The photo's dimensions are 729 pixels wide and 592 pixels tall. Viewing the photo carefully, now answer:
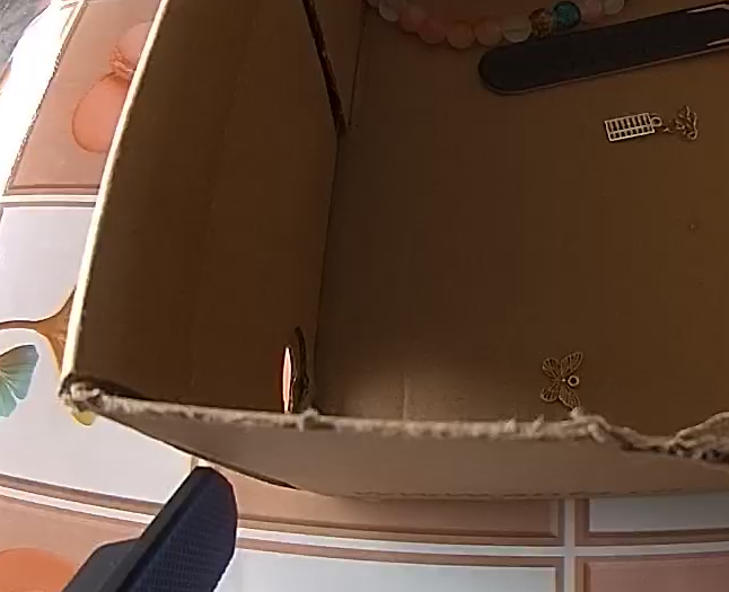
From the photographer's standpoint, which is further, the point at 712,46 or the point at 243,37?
the point at 712,46

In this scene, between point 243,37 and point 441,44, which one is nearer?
point 243,37

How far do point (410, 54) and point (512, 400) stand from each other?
0.395 ft

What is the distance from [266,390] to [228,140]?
0.181 feet

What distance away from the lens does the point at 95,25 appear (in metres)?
0.255

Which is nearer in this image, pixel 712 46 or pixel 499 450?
pixel 499 450

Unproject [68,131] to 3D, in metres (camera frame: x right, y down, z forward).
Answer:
(-0.112, -0.059, 0.235)

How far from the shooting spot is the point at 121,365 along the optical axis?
0.094 m

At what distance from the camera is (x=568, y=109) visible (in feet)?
0.677

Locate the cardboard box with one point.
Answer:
(395,458)

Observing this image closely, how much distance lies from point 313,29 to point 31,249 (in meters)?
0.122

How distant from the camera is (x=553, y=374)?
0.179 meters

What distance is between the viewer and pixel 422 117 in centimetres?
21.3

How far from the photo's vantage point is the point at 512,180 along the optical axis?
0.201 m

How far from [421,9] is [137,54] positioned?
0.108 meters

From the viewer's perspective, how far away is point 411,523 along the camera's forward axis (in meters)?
0.170

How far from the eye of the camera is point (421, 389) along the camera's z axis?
18.3cm

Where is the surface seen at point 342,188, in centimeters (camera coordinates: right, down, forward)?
(-0.7, -3.2, 20.9)
